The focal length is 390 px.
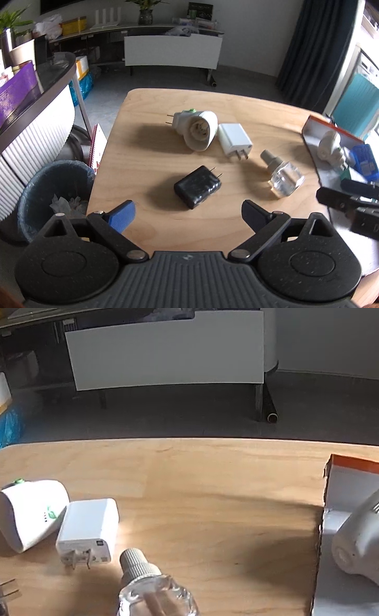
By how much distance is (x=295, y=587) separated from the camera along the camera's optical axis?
25.1 centimetres

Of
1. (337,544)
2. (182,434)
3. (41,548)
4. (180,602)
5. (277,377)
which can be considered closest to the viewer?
(180,602)

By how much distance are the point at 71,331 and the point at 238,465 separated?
912mm

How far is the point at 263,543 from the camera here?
29.1cm

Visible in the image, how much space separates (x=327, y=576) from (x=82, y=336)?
3.464ft

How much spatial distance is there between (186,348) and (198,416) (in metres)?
0.322

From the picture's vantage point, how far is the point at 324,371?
1.550 metres

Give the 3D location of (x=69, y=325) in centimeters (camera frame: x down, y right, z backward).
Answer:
(-46.1, -37.8, -119.1)

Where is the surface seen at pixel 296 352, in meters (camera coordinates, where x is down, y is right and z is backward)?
(-0.461, 0.438, -1.535)

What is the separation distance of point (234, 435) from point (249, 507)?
93.9cm

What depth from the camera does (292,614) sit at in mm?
232

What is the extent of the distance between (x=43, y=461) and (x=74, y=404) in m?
1.212

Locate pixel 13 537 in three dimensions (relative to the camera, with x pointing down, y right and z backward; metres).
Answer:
(0.056, -0.137, -0.280)

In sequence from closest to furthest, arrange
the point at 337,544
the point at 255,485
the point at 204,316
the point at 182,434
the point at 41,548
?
the point at 337,544 < the point at 41,548 < the point at 255,485 < the point at 204,316 < the point at 182,434

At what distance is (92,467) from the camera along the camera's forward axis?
0.407 m

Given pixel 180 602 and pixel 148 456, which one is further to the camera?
pixel 148 456

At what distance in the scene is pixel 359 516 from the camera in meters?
0.242

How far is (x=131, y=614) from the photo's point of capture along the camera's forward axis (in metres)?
0.213

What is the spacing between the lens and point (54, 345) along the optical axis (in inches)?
61.75

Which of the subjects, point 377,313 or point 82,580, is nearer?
point 82,580

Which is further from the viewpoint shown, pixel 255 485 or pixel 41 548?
pixel 255 485

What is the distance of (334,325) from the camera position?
1.439 metres

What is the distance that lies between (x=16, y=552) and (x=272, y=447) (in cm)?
27.7
